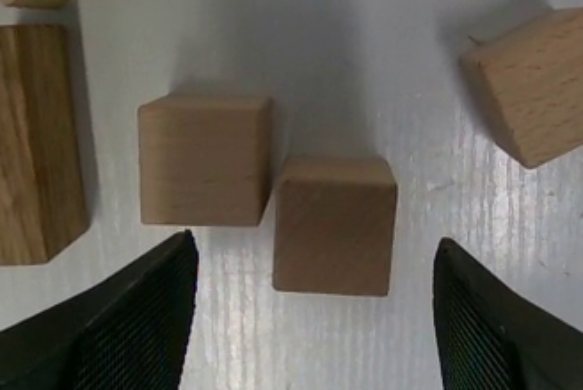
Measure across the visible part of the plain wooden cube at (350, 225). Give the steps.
Actual size ≈ 2.9 cm
Endpoints: (275, 224), (392, 227)
Apparent size = sqrt((392 - 275)^2 + (227 - 224)^2) = 117 px
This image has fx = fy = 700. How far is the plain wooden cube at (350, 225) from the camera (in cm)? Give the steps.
Distance = focal length * actual size / apparent size = 700 * 2.9 / 117 = 17.4 cm
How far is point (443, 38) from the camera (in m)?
0.193
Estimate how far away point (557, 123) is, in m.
0.168
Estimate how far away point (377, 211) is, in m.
0.173
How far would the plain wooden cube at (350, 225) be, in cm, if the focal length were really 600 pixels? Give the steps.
Distance = focal length * actual size / apparent size = 600 * 2.9 / 117 = 14.9 cm
